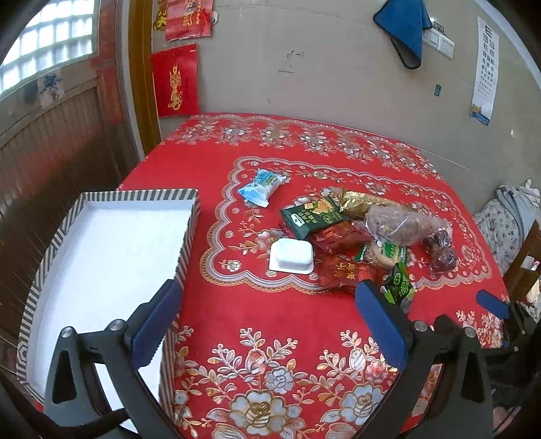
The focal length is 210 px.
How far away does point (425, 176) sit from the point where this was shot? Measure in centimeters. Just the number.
44.8
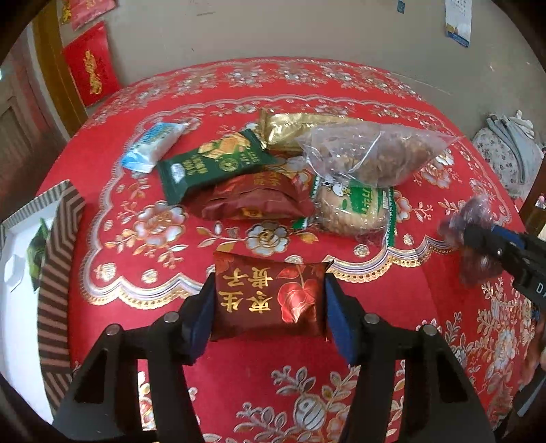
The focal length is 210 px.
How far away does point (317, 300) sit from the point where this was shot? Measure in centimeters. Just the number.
9.8
